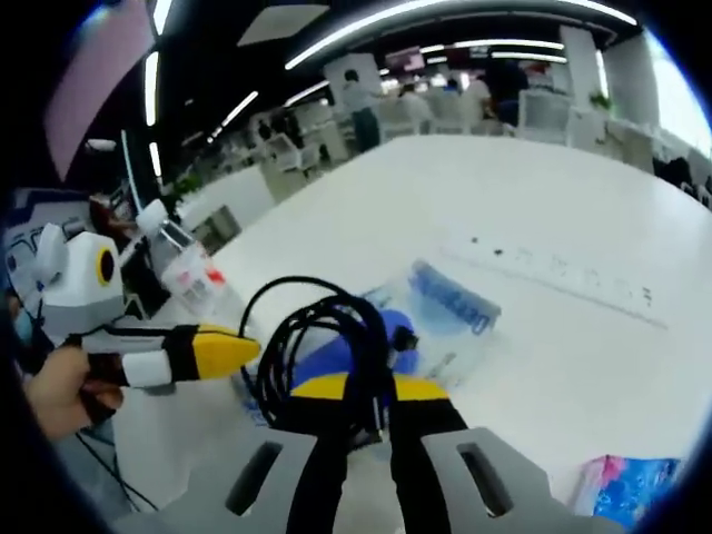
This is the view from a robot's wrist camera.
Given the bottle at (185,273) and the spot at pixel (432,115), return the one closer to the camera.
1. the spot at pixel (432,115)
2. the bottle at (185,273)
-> 2
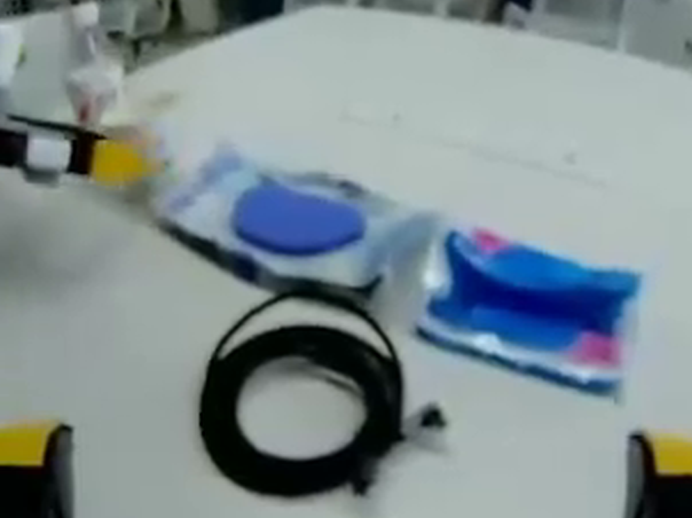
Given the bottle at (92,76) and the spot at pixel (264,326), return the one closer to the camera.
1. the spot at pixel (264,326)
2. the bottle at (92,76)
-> 1
